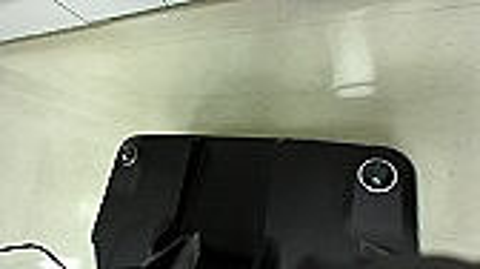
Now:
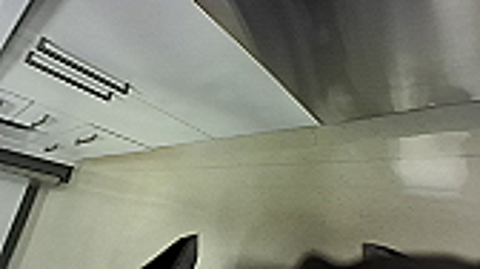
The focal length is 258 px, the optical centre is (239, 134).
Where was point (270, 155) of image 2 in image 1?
[229, 26]
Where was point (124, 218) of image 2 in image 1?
[52, 108]
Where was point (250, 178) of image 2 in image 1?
[206, 50]
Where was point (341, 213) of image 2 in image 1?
[298, 73]
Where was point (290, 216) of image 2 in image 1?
[247, 81]
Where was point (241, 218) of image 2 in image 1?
[195, 89]
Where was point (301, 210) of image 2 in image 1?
[259, 74]
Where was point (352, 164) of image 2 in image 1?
[314, 27]
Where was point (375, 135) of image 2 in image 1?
out of view
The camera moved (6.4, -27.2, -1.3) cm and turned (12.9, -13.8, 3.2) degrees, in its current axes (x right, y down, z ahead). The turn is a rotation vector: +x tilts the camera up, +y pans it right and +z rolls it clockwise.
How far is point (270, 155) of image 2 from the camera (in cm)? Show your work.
Match in image 1: (229, 26)
Lens distortion: small
Without the rotation = (229, 26) rotated by (-12.9, 13.8, -3.2) degrees = (286, 87)
Shift in y = 87 − 155 = -68 px
Pixels from centre = 87 − 134 = -47 px
Depth = (focal length × move down − pixels from centre × move ahead) / shift = (258 × (-27.2) − (-47) × (-1.3)) / (-68) = (-7017.6 − 61.1) / (-68) = -7078.7 / (-68) = 104.1 cm
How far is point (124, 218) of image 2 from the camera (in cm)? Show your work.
Match in image 1: (52, 108)
Lens distortion: small
Without the rotation = (52, 108) rotated by (-12.9, 13.8, -3.2) degrees = (134, 174)
Shift in y = 174 − 218 = -44 px
Pixels from centre = 174 − 134 = 40 px
Depth = (focal length × move down − pixels from centre × move ahead) / shift = (258 × (-27.2) − 40 × (-1.3)) / (-44) = (-7017.6 − (-52)) / (-44) = -6965.6 / (-44) = 158.3 cm
